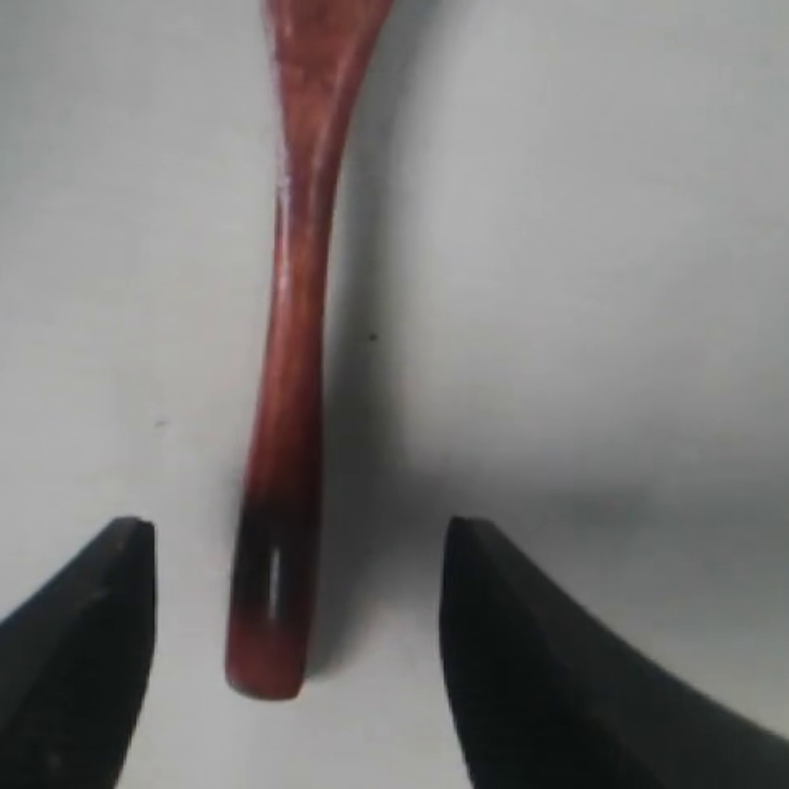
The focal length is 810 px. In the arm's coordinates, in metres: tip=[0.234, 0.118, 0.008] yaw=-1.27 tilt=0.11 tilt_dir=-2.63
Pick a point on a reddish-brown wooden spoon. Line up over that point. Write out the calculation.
Reddish-brown wooden spoon: pixel (322, 40)
Going straight down, the gripper lands at: (303, 535)
Error right in the image ≈ 0.001 m
Error up in the image ≈ 0.072 m
Image right, in the arm's axes = (cos(yaw), sin(yaw)) = (cos(-1.27), sin(-1.27)) = (0.296, -0.955)
Image up, in the arm's axes = (-sin(yaw), cos(yaw)) = (0.955, 0.296)
Move = error right × image right + error up × image up = 0.001 × (0.296, -0.955) + 0.072 × (0.955, 0.296) = (0.069, 0.020) m
Goal = tip + move = (0.234, 0.118) + (0.069, 0.020) = (0.303, 0.138) m
Length of the move = √(0.069² + 0.020²) = 0.072 m
Lined up to begin with (within 0.02 m)? 0.072 ≥ 0.02, so no
